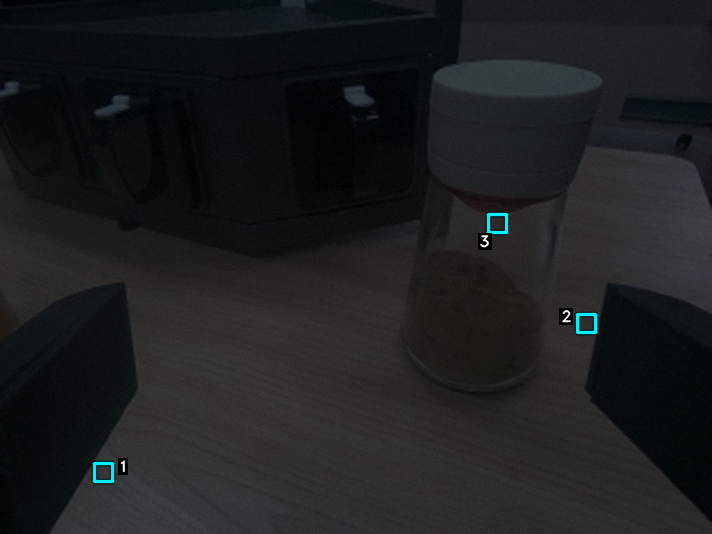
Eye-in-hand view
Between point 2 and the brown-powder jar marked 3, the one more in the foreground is the brown-powder jar marked 3.
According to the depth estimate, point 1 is 219 mm from the camera.
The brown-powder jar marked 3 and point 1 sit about 216 mm from each other.
